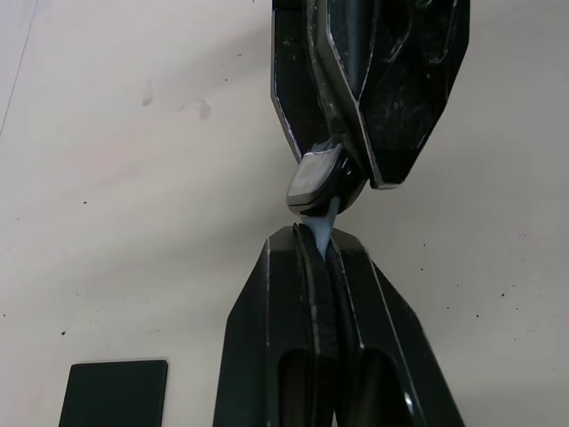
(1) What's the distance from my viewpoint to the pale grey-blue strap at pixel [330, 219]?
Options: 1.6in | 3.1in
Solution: 3.1in
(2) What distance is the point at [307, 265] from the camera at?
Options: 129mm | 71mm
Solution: 71mm
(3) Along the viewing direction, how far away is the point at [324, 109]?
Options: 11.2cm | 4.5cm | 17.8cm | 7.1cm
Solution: 7.1cm
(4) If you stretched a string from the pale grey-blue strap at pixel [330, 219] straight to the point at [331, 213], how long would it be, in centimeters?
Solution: 0.2cm
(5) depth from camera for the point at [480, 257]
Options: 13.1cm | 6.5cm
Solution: 13.1cm
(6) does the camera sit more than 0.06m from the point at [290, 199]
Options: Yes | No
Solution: Yes
